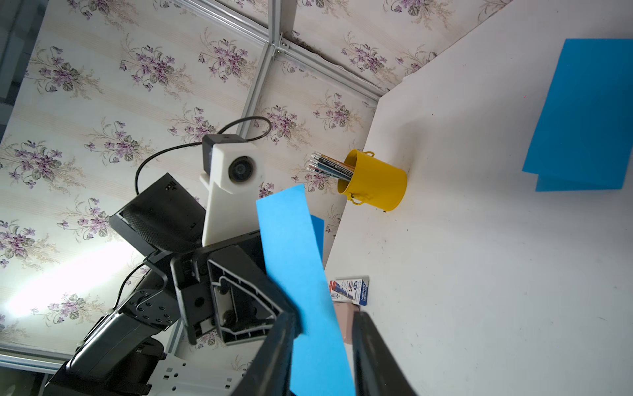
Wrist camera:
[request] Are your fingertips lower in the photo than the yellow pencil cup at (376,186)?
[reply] Yes.
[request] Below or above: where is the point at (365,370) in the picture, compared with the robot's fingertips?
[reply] The point at (365,370) appears below the robot's fingertips in the picture.
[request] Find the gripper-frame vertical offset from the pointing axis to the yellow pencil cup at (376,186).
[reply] The up/down move of the end effector in its own frame that lines it up with the yellow pencil cup at (376,186) is 9.0 cm down.
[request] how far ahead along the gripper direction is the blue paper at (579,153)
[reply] 12.4 cm along the approach axis.
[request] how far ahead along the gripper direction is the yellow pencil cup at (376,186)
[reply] 33.8 cm along the approach axis.
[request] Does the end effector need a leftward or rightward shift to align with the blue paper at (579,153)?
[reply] Right, no doubt.
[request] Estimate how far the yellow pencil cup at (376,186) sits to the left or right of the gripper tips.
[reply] For the yellow pencil cup at (376,186): 11.1 cm right.
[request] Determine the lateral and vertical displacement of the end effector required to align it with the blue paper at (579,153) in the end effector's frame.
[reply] In the gripper's frame, pointing the fingers straight at the blue paper at (579,153) calls for a shift of 22.2 cm right and 3.4 cm up.
